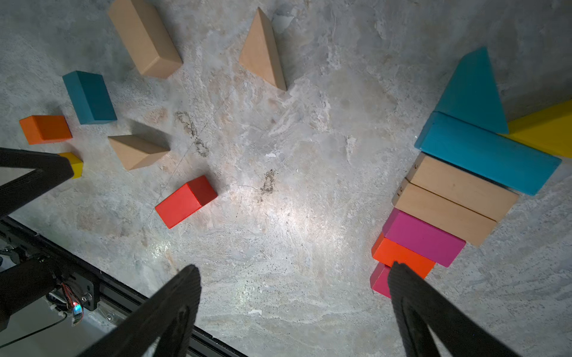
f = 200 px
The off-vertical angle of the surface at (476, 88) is 83°.
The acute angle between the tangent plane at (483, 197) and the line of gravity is 83°.
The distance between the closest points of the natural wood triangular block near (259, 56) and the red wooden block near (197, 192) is 11.7 centimeters.
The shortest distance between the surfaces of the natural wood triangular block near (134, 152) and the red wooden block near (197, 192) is 4.2 centimeters.
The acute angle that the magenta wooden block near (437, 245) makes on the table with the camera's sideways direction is 21°.
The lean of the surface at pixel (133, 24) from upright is 84°.
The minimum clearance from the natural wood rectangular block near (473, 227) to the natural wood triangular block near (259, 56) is 12.8 centimeters.
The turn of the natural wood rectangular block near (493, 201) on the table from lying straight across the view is 21°.
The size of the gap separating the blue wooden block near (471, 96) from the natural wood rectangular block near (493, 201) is 3.1 centimeters.
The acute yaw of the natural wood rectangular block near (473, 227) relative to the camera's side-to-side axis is 22°.
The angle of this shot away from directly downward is 20°.
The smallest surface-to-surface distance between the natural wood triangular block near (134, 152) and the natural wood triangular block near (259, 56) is 12.9 centimeters.
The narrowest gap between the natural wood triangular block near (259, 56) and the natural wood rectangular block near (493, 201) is 12.7 centimeters.
